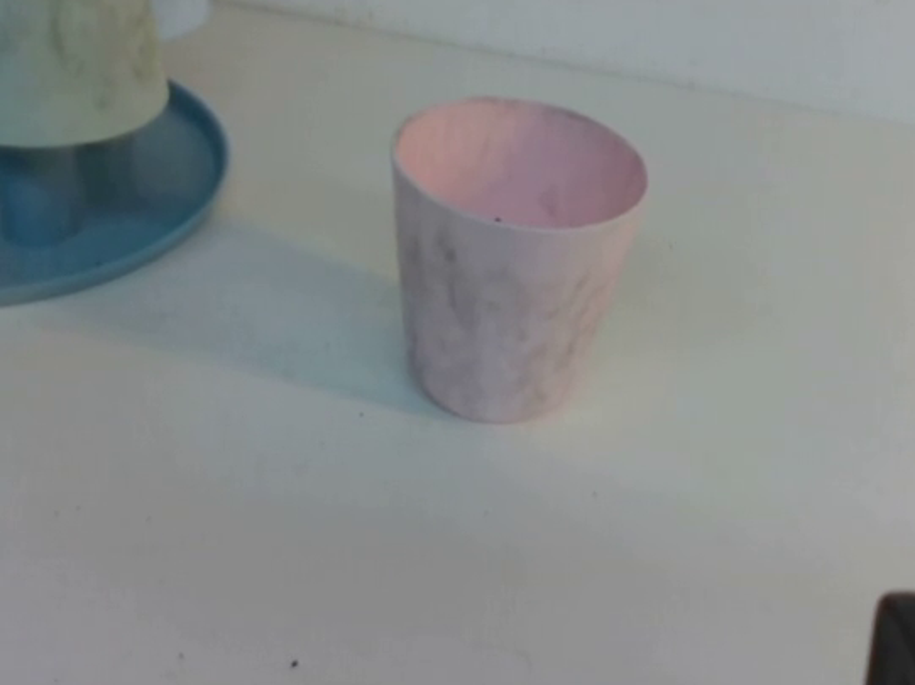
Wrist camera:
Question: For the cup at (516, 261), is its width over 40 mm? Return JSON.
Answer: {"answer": true}

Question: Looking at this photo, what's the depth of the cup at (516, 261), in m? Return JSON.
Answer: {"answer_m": 0.279}

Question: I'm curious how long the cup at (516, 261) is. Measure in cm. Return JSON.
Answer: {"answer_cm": 10.3}

